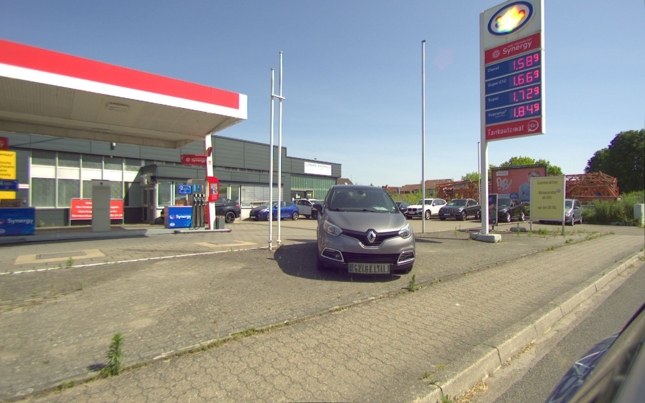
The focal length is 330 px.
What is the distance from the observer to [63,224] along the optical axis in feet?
58.7

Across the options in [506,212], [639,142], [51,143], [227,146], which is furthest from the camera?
[639,142]

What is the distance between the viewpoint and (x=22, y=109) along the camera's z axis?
10.4m

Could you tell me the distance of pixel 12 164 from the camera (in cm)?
1644

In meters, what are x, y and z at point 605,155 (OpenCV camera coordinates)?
(62.81, -8.78, 72.80)

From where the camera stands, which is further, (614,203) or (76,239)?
(614,203)

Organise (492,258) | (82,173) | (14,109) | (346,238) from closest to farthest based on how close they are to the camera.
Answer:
1. (346,238)
2. (492,258)
3. (14,109)
4. (82,173)

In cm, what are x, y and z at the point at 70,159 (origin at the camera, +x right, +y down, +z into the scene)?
(-1369, -201, 1841)

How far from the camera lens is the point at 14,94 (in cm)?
946

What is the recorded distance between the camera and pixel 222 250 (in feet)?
24.6

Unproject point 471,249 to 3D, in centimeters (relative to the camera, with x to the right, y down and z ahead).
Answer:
(395, 129, 858)

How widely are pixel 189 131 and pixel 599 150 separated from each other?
91.7 m

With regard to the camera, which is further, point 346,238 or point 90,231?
point 90,231

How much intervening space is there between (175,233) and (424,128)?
10273 mm

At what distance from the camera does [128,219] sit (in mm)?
20387

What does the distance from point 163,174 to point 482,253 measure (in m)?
17.9

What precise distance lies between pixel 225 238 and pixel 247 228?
4.75m

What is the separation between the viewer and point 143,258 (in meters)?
7.20

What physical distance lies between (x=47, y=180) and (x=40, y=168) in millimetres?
628

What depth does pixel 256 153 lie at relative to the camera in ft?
90.0

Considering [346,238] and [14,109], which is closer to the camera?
[346,238]

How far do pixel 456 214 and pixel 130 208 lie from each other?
21824 millimetres

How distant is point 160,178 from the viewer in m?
19.9
